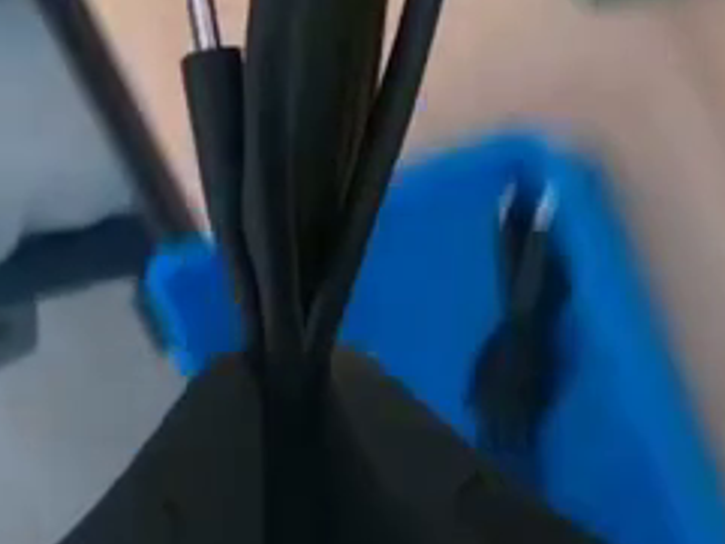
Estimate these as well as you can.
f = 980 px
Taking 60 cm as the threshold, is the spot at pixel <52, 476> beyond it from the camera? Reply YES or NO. YES
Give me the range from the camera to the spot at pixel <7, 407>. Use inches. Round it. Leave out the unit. 54
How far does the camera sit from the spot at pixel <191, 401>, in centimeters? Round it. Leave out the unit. 9
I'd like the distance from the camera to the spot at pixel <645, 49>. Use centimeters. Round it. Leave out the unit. 24
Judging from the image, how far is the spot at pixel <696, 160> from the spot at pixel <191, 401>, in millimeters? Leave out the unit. 180
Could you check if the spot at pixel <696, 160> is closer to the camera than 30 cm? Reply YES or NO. YES
